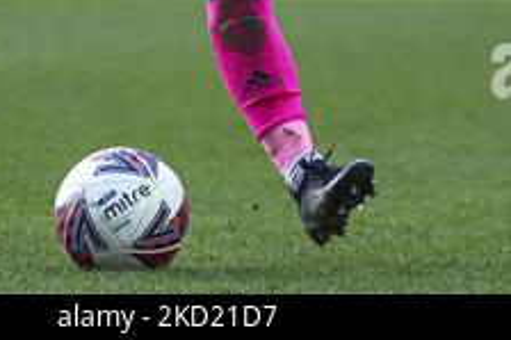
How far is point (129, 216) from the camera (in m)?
9.984
